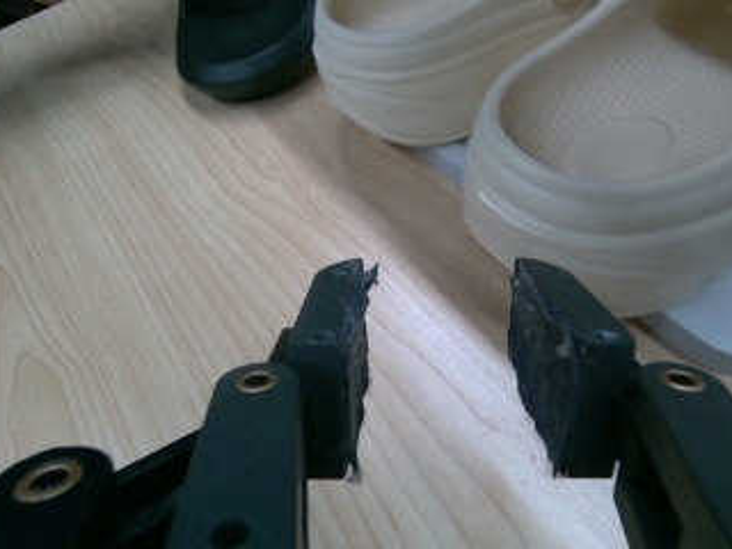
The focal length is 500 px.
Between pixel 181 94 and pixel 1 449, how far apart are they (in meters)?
0.206

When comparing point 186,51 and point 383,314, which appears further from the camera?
point 186,51

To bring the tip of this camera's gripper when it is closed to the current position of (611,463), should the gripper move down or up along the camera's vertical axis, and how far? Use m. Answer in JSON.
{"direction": "down", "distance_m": 0.024}

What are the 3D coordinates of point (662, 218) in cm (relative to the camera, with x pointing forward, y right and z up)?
(12.1, 7.6, 1.4)

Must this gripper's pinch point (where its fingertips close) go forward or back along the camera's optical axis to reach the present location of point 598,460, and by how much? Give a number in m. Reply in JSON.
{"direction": "back", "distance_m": 0.035}

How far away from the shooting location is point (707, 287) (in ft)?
0.515

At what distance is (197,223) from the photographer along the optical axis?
0.239 metres

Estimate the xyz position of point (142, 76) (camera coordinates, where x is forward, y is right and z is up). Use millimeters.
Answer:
(325, -141, 126)

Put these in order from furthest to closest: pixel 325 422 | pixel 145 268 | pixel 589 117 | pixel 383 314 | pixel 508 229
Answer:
1. pixel 145 268
2. pixel 383 314
3. pixel 589 117
4. pixel 508 229
5. pixel 325 422

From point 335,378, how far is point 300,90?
24.1 centimetres

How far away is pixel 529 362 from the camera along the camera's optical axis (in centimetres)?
9.3

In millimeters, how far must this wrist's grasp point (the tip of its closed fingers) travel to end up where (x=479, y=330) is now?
73

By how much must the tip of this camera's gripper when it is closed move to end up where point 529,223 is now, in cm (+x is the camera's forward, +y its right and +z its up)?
(2.4, 2.9, 2.1)

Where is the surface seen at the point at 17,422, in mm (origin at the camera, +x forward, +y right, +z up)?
(199, -133, -57)

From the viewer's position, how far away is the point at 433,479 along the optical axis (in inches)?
6.05

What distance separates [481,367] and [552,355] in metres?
0.091

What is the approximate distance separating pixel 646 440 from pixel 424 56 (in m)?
0.159

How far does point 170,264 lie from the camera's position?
228 millimetres

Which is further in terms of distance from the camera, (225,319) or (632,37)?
(225,319)

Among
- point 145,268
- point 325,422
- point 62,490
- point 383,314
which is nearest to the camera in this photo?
point 62,490

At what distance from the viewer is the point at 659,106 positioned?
165 mm

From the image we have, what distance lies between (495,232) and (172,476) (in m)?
0.111

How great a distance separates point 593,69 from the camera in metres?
0.168

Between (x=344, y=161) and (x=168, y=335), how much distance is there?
11.2 centimetres

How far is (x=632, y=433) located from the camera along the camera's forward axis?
7.0 cm

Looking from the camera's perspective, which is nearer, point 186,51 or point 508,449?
point 508,449

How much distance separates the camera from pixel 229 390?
0.070 metres
